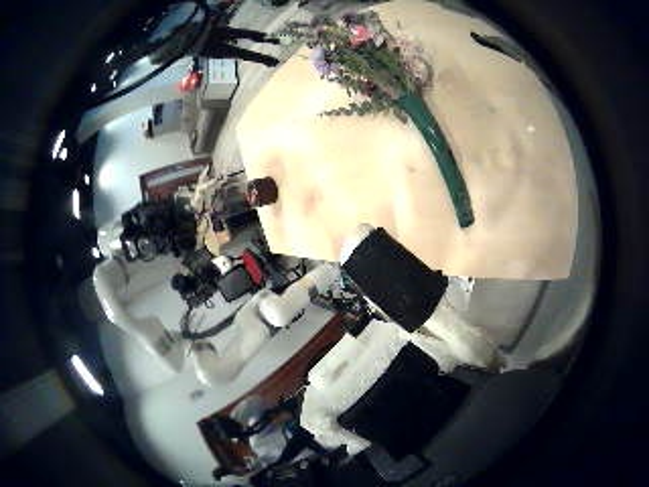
From the lens, the spot at pixel (307,114) is about 1.2 ft away.
From the lens, the spot at pixel (372,181) is about 1.1 ft away.
From the lens, the spot at pixel (311,179) is about 1.5 ft away.
From the lens, the spot at pixel (238,244) is about 9.1 ft away.
From the lens, the spot at pixel (203,134) is about 7.6 ft away.
From the lens, the spot at pixel (218,303) is about 6.8 ft away.
The vector from the spot at pixel (203,134) to the spot at pixel (218,303) has a length of 11.1 ft.
